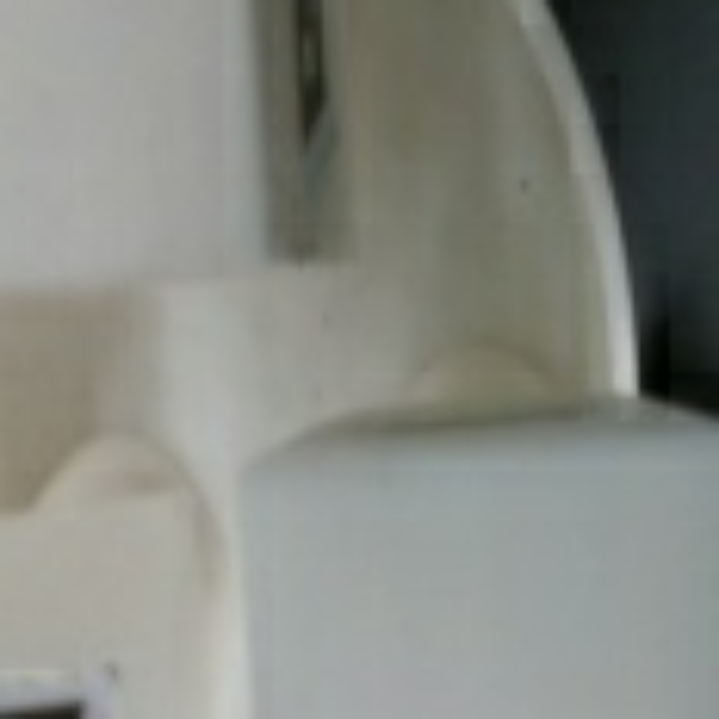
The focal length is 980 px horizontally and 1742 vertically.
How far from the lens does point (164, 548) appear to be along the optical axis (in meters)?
0.141

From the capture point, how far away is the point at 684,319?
15.2 cm

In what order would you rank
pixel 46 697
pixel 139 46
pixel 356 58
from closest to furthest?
pixel 139 46 → pixel 46 697 → pixel 356 58

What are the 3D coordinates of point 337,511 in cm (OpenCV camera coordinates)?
(-0.2, 0.6, 7.2)

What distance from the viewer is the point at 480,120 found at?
0.462ft

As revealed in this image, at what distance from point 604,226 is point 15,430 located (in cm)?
8.8

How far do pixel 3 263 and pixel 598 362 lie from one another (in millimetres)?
89

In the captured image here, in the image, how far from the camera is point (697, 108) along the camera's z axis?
0.147 m

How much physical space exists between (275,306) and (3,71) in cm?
9.3

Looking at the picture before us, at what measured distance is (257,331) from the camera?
152 millimetres

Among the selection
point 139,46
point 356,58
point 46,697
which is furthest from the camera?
point 356,58

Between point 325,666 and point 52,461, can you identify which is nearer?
point 325,666

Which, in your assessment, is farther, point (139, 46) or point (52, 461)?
point (52, 461)

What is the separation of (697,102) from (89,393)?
0.315 feet

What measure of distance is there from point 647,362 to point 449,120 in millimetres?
40

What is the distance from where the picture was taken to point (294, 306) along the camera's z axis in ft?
0.495

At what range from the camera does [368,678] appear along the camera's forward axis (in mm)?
73

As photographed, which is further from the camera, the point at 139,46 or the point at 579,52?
the point at 579,52

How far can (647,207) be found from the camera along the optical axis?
0.150 m

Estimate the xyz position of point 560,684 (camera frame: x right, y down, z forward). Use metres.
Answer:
(0.015, 0.014, 0.072)

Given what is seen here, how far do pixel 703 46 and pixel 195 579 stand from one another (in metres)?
0.089

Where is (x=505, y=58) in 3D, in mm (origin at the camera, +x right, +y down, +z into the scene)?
(20, -23, 133)

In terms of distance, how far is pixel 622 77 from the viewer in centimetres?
14.7
